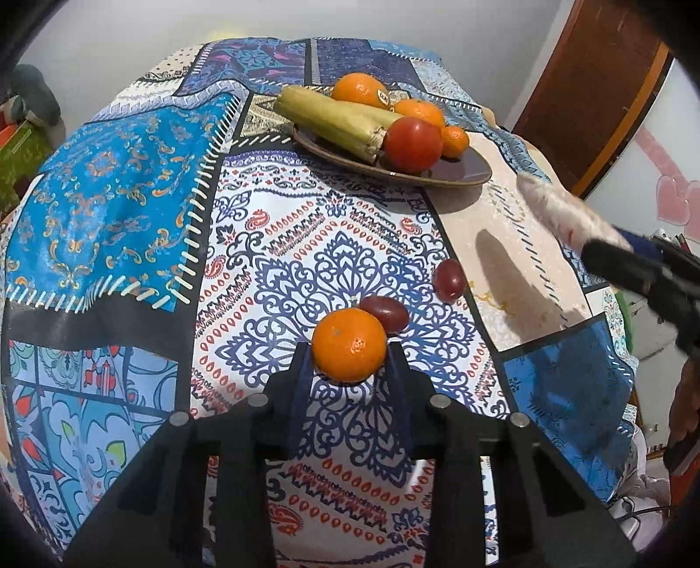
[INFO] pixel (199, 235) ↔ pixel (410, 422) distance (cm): 16.0
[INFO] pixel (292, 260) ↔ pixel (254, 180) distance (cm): 7.5
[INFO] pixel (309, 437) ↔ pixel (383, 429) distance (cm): 3.4
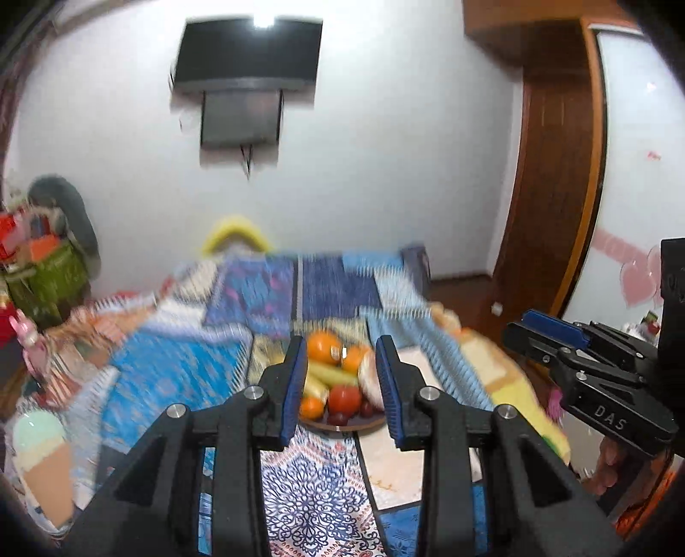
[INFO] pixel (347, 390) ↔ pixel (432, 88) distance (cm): 176.3
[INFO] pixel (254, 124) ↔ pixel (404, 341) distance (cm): 114.3
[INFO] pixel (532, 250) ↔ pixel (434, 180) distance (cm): 99.4
